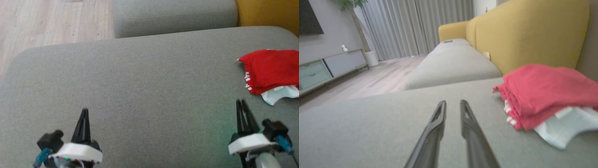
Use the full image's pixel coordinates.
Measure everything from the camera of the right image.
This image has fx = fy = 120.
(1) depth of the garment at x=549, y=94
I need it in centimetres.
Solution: 19.4 cm
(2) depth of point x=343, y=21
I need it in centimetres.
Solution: 279.5 cm
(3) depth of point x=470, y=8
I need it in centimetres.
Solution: 334.0 cm
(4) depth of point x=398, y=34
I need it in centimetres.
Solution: 367.3 cm
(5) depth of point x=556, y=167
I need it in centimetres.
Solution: 14.6 cm
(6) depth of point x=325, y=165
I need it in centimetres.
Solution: 19.9 cm
